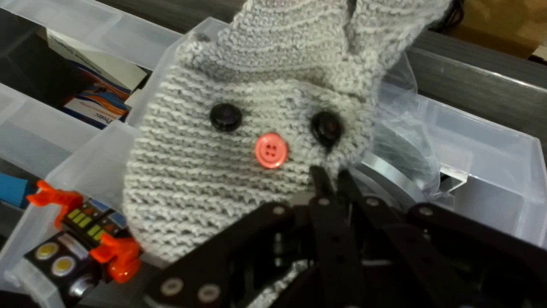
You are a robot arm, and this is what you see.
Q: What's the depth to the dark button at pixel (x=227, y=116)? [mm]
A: 168mm
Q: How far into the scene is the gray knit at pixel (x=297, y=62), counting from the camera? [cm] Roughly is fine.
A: 17cm
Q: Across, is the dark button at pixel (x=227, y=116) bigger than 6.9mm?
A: Yep
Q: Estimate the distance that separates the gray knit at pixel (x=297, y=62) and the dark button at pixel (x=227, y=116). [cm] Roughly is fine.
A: 5cm
